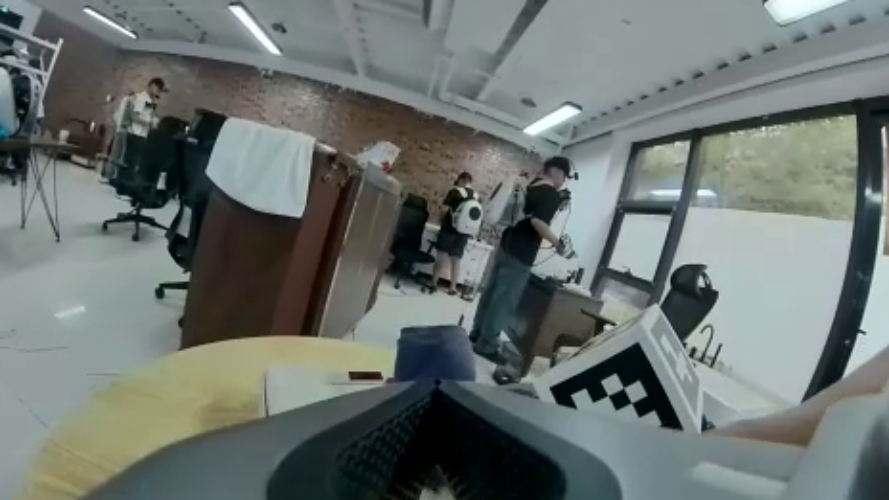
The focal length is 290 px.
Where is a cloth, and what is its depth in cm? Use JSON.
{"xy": [432, 349], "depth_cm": 23.6}
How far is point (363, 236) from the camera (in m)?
1.313
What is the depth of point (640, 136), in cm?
290.0
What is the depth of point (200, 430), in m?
0.204
